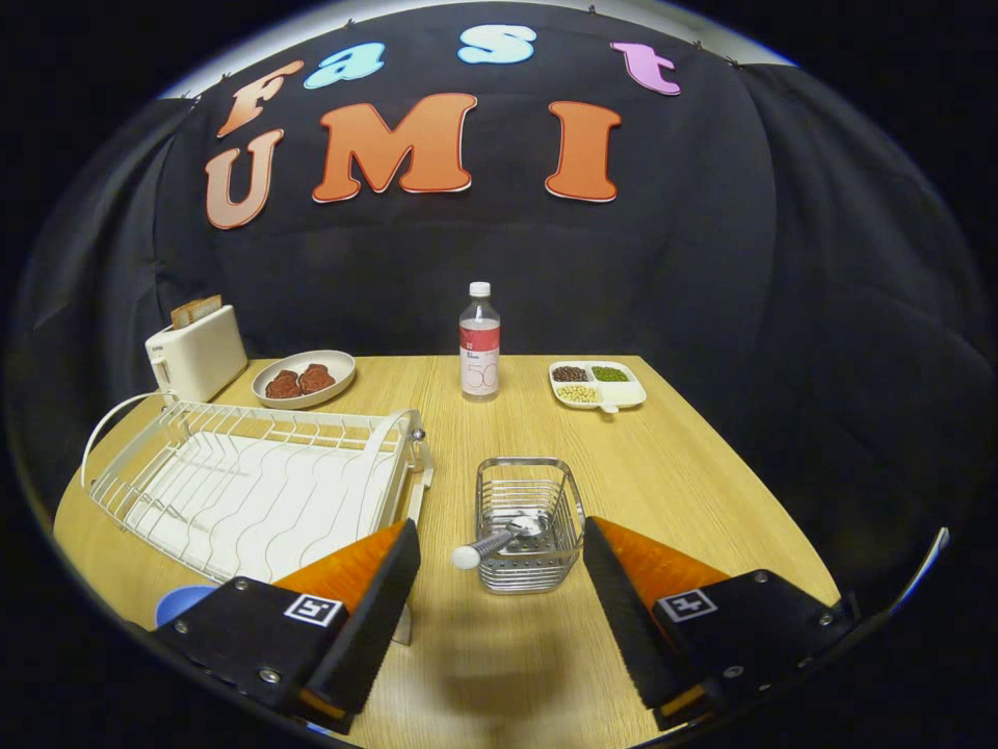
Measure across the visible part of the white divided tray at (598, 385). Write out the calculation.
Actual size ≈ 15.3 cm
Edges: (550, 383), (644, 388)
Apparent size = √((644 - 550)² + (388 - 383)²) = 94 px
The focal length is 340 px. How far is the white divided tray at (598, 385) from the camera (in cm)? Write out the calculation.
Depth = focal length · actual size / apparent size = 340 · 15.3 / 94 = 55.3 cm
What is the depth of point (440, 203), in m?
0.58
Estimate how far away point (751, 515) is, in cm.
26.8
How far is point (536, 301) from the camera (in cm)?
70.0
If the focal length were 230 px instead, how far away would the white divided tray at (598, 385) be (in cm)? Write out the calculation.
Depth = focal length · actual size / apparent size = 230 · 15.3 / 94 = 37.4 cm
